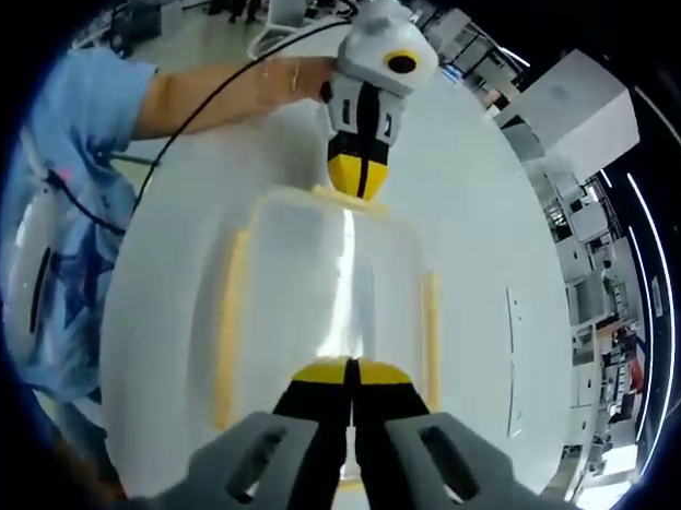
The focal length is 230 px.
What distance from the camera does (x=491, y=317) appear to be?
302 mm

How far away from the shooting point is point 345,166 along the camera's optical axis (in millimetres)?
172

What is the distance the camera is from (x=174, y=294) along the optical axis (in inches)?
6.25

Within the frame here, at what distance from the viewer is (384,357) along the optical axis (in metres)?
0.213

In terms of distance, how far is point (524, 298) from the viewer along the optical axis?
1.219 feet

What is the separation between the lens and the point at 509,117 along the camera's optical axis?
2.065 metres

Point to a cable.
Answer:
[204,102]

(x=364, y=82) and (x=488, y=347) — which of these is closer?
(x=364, y=82)

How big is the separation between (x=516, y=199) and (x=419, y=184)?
0.494m

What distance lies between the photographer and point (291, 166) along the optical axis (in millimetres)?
255

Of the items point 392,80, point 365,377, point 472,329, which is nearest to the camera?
point 365,377

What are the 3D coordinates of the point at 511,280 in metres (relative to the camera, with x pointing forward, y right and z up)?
(0.368, 0.342, -0.049)

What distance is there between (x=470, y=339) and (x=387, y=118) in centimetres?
29.3

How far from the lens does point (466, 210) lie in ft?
1.234

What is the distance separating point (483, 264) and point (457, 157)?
274 mm

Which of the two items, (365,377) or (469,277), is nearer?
(365,377)

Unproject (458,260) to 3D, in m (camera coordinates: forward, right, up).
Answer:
(0.312, 0.176, -0.008)

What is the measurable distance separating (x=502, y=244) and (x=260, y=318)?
468mm
